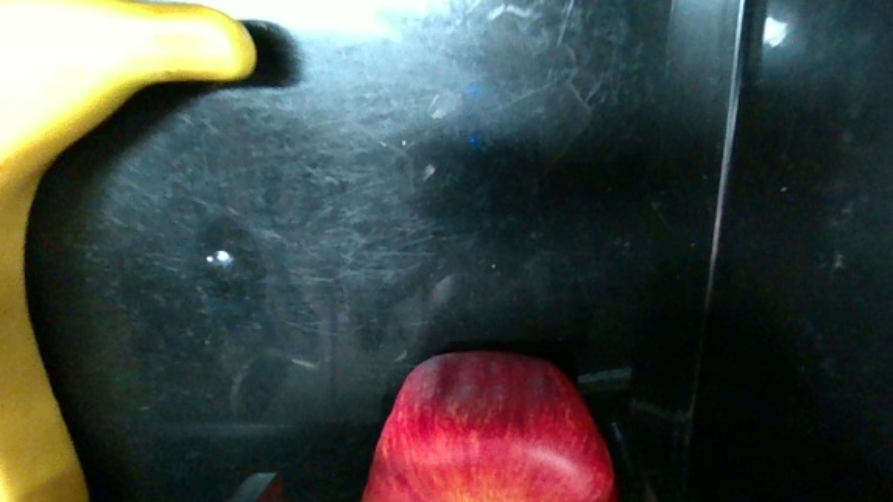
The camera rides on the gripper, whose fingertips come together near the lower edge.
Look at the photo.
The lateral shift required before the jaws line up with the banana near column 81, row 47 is 9 cm to the left.
